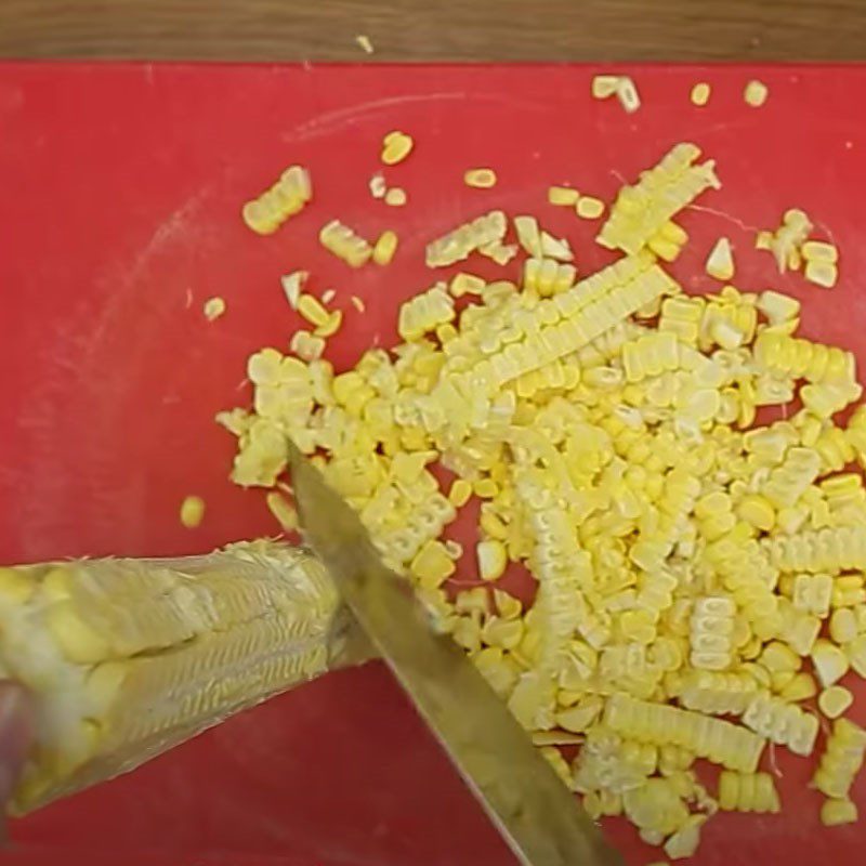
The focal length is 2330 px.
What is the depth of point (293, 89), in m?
0.594
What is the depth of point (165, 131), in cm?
59.8
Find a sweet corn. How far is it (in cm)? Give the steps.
Pixel: (278, 201)
Opposite edges: (250, 227), (309, 174)
Apparent size = sqrt((309 - 250)^2 + (227 - 174)^2) = 79 px
Real size ≈ 2.0 cm
Depth = focal length * real size / apparent size = 2330 * 2.0 / 79 = 59.0 cm
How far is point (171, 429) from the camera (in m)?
0.597
